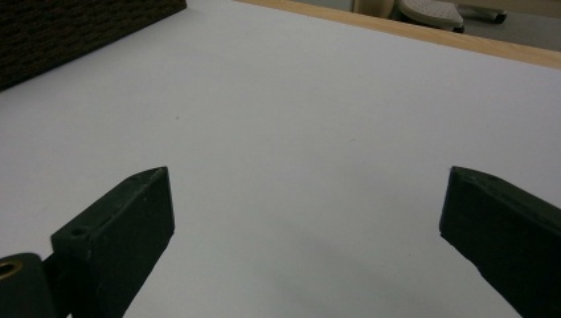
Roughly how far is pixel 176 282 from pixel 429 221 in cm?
17.5

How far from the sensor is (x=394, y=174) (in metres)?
0.232

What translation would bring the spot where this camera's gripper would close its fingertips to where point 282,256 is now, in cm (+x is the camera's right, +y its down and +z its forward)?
(-0.7, 5.8, 7.8)

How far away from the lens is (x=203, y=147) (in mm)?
266

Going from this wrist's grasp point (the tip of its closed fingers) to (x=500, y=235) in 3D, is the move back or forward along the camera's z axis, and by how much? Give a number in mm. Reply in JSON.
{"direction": "back", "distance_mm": 40}

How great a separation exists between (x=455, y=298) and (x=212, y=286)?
0.145 meters

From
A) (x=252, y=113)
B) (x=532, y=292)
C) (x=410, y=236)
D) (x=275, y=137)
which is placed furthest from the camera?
(x=252, y=113)

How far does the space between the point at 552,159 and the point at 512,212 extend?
0.764 ft

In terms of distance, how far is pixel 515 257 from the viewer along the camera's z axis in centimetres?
7.0

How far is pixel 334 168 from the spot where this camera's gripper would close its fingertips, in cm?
13.2

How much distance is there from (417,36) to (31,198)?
0.493 m

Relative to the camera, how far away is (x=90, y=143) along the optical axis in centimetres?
28.0

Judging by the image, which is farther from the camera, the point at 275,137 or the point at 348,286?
the point at 275,137

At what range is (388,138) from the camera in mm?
260

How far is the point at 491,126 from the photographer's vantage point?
0.863 feet

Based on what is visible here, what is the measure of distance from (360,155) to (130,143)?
8.49 inches

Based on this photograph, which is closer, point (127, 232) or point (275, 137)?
point (127, 232)

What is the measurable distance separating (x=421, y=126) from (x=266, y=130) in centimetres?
14.6

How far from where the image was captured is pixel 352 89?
1.033 ft

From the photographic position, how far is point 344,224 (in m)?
0.204

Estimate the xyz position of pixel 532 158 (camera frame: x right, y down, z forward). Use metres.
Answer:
(0.207, 0.000, 0.234)

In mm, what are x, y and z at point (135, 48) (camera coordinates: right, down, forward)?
(-212, -162, 419)

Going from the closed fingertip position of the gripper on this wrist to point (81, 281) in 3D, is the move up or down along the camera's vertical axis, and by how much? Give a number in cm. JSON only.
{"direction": "down", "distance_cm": 1.9}

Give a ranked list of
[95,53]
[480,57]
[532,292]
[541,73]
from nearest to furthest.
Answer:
1. [532,292]
2. [541,73]
3. [480,57]
4. [95,53]

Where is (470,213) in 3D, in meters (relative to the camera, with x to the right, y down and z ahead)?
(0.054, 0.016, 0.081)

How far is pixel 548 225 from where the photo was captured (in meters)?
0.063

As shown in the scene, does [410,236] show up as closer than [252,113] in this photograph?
Yes
